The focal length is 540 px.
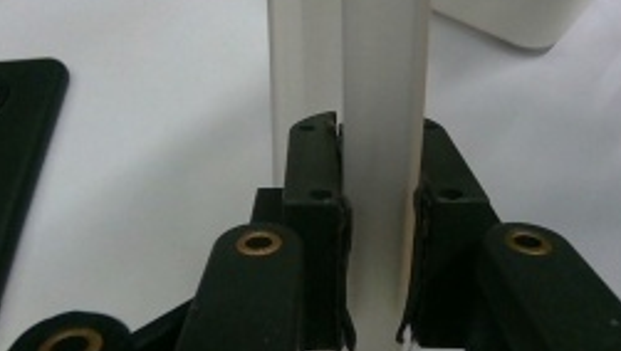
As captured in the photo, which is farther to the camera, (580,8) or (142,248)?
(580,8)

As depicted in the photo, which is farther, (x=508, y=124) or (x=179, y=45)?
(x=179, y=45)

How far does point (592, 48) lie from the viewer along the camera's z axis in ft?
0.96

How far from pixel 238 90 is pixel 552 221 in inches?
6.36

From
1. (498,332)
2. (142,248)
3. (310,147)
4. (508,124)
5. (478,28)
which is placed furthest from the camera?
(478,28)

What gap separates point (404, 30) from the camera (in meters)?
0.07

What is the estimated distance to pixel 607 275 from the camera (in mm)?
210

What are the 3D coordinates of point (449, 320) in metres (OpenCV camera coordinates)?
(0.021, 0.022, 0.083)

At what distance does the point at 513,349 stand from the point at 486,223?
0.02 m

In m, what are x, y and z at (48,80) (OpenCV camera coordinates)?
(-0.134, -0.049, 0.271)

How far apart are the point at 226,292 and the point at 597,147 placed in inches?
9.34

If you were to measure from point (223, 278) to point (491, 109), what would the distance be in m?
0.23

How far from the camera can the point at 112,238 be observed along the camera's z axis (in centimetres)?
22.5

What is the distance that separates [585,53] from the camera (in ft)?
0.95

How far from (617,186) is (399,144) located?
0.665ft

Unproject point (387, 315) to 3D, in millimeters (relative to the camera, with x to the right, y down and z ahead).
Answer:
(12, 21, 84)

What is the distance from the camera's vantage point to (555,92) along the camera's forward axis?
27.3 cm

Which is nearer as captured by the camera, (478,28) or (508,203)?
(508,203)

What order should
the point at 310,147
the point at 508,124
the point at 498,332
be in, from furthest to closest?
the point at 508,124
the point at 310,147
the point at 498,332

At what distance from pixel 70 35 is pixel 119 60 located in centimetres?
4.2

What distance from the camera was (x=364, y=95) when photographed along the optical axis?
71mm

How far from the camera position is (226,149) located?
253 millimetres

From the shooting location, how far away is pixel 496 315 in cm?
6.9
